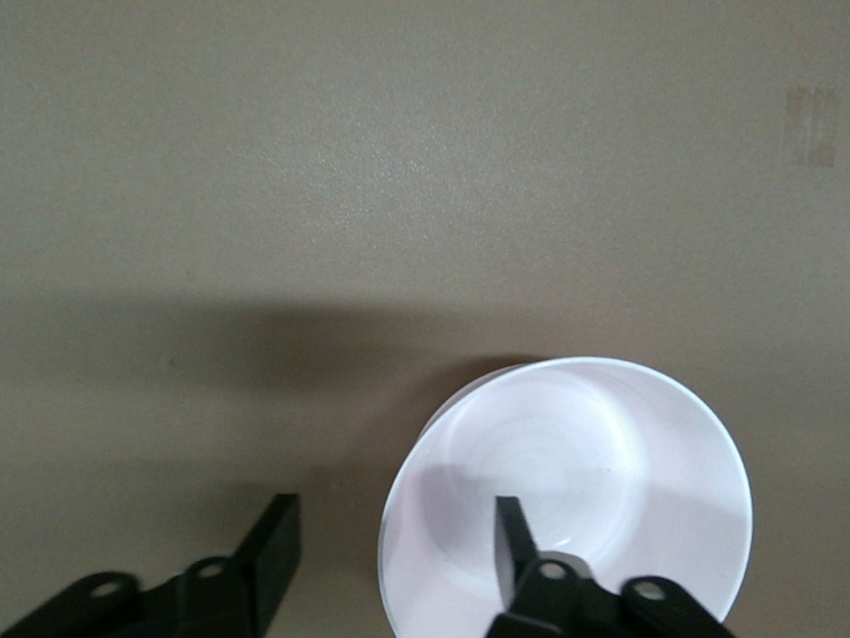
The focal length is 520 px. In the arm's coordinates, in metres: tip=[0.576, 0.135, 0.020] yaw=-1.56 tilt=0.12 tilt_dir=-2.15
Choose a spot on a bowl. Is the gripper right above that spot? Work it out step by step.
Bowl: pixel (598, 464)
Going straight down, the gripper lands at: (396, 517)
Gap right in the image ≈ 0.078 m
Gap up in the image ≈ 0.002 m
Image right, in the arm's axes = (cos(yaw), sin(yaw)) = (cos(-1.56), sin(-1.56)) = (0.011, -1.000)
Image up, in the arm's axes = (-sin(yaw), cos(yaw)) = (1.000, 0.011)
Move = gap right * image right + gap up * image up = 0.078 * (0.011, -1.000) + 0.002 * (1.000, 0.011) = (0.003, -0.078) m
New position = tip + move = (0.576, 0.135) + (0.003, -0.078) = (0.579, 0.057) m
Distance to move = sqrt(0.003^2 + (-0.078)^2) = 0.078 m
Lined up (within 0.02 m)? 0.078 >= 0.02, so no
